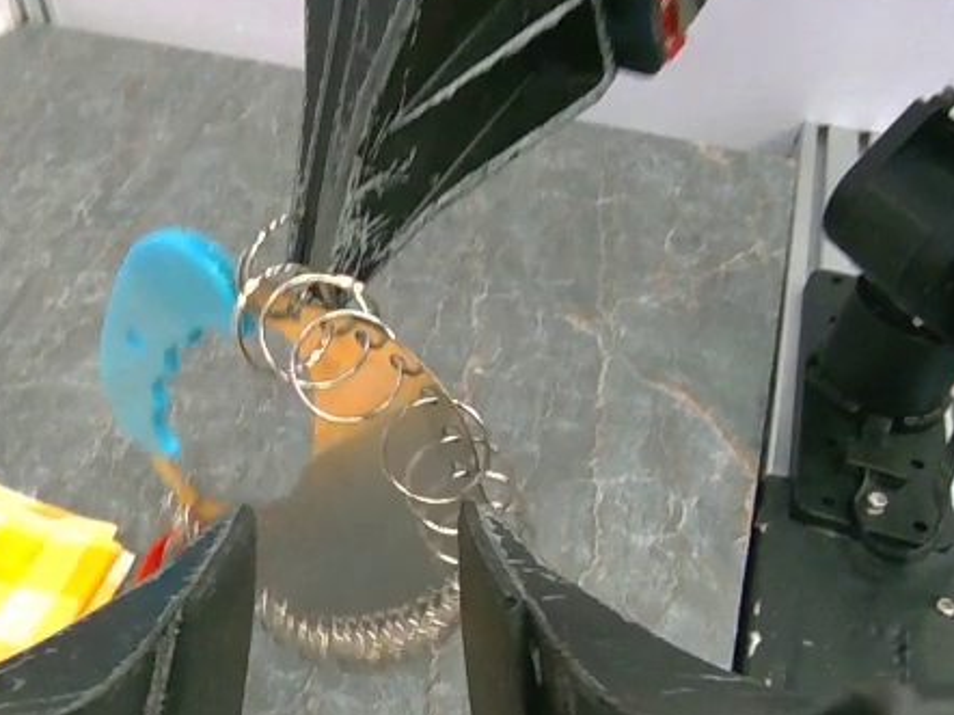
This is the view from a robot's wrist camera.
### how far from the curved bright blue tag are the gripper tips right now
0.08 m.

